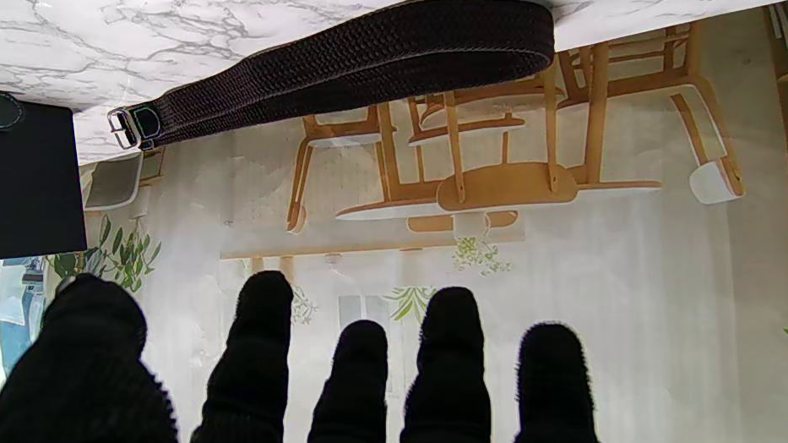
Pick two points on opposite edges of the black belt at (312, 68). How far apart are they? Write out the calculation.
Actual size ≈ 35.3 cm
Edge pixels: (153, 99), (552, 22)
Apparent size = √((552 − 153)² + (99 − 22)²) = 406 px
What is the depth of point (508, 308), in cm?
62.5
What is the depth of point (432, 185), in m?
0.667
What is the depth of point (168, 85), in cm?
42.1
